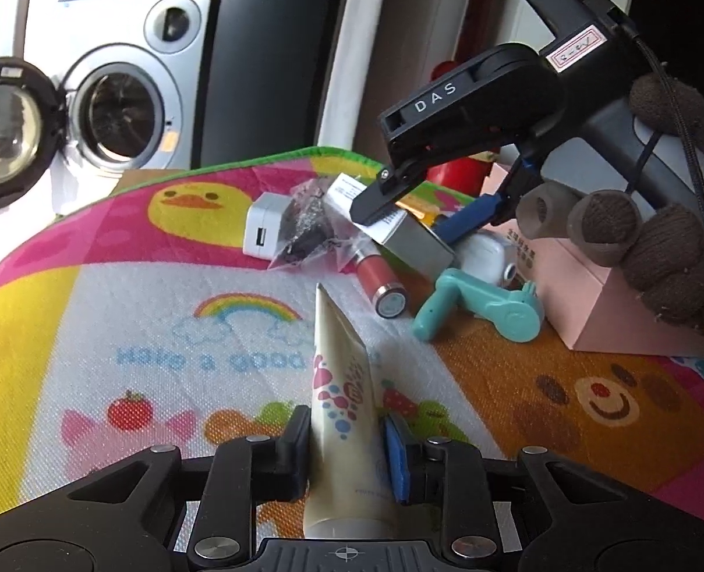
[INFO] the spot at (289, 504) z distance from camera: 0.131 m
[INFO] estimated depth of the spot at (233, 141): 1.238 m
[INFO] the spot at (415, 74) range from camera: 1.341 m
